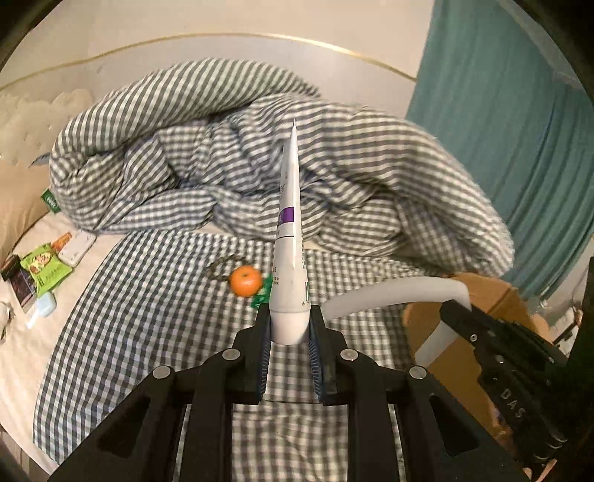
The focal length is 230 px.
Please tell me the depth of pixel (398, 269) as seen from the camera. I'd estimate 0.505 meters.
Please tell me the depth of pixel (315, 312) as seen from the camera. I'd estimate 0.114 meters.
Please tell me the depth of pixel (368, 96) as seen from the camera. I'd estimate 0.988 meters.
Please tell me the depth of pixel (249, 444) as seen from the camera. I'd estimate 0.208 meters.
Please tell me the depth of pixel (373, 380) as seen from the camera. I'd estimate 0.061 meters.
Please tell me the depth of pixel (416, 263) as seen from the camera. I'd estimate 0.514 meters.
